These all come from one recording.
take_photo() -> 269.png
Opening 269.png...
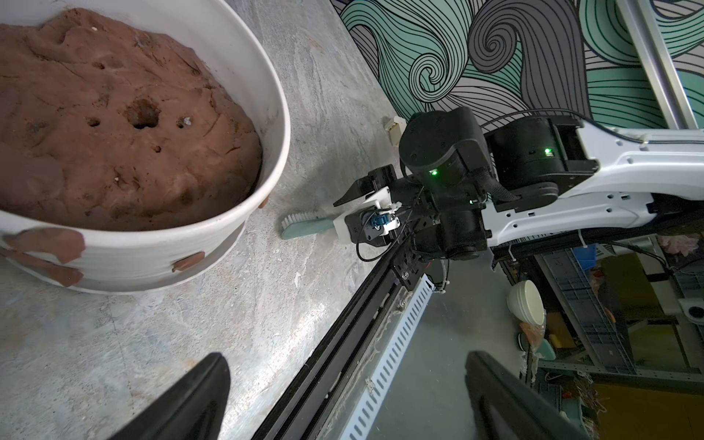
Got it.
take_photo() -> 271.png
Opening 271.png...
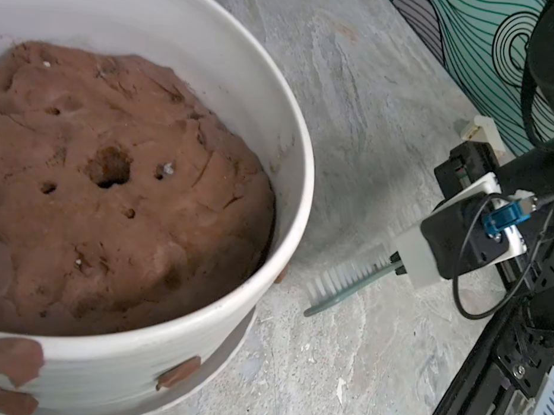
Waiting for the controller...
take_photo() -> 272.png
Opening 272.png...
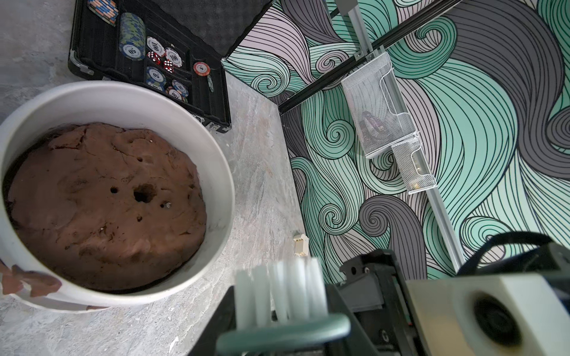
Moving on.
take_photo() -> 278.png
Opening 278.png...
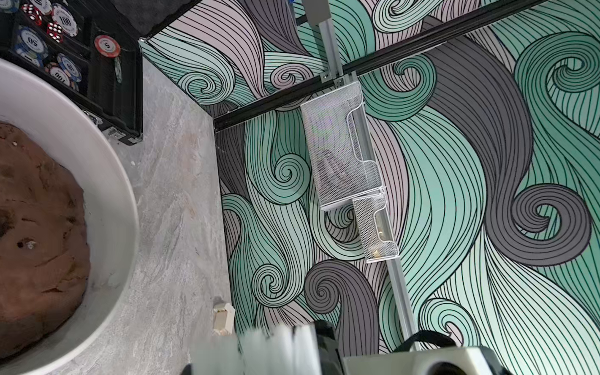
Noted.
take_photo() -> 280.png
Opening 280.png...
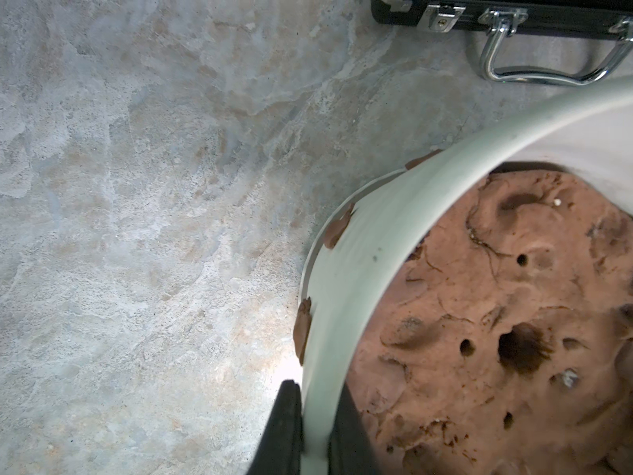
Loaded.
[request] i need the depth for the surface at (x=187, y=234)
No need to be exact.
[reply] roughly 23 cm
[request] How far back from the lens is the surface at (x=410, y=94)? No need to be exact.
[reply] roughly 23 cm
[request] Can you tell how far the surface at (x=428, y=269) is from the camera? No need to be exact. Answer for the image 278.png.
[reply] roughly 69 cm
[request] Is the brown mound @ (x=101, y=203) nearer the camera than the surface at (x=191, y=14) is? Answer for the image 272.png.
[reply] yes
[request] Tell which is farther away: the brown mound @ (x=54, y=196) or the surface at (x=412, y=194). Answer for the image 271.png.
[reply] the surface at (x=412, y=194)
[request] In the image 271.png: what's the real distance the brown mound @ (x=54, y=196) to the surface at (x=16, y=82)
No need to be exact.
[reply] roughly 7 cm
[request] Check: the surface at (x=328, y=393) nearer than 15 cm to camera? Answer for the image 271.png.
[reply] no
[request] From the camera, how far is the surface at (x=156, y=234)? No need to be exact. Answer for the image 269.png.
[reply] roughly 13 cm
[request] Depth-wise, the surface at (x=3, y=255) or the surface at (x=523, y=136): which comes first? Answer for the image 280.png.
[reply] the surface at (x=523, y=136)
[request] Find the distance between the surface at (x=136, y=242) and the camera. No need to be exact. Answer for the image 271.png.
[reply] roughly 23 cm
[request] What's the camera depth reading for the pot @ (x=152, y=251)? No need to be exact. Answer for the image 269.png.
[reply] roughly 14 cm
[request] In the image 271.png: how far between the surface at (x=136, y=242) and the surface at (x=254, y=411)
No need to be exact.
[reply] roughly 17 cm
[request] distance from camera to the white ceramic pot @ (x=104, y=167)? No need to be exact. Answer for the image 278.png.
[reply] roughly 26 cm
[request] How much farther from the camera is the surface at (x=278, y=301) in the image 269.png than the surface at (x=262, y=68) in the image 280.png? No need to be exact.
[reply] 10 cm
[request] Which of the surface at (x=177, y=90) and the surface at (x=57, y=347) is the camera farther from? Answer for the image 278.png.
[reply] the surface at (x=177, y=90)
